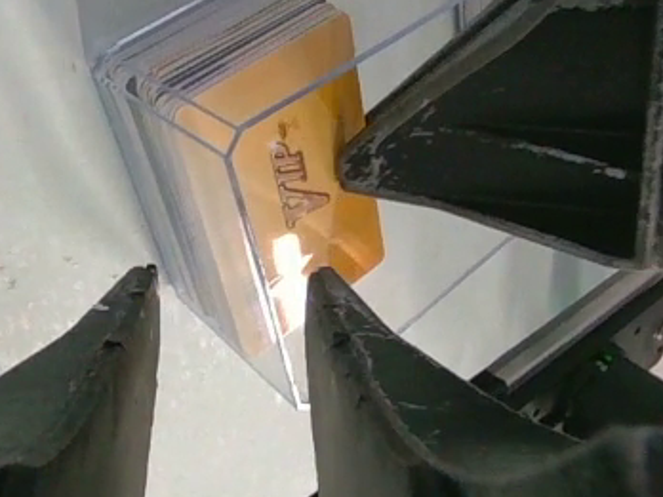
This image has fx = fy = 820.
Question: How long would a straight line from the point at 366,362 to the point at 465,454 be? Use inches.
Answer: Approx. 1.1 inches

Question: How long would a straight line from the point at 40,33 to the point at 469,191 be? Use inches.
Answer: Approx. 4.4 inches

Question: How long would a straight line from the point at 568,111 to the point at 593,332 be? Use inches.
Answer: Approx. 13.0 inches

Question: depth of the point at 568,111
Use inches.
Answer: Approx. 7.4 inches

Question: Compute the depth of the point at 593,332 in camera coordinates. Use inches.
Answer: Approx. 19.5 inches

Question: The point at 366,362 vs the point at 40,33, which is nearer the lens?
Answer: The point at 366,362

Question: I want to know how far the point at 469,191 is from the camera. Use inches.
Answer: Approx. 8.3 inches

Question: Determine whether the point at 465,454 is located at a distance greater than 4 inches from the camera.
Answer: No

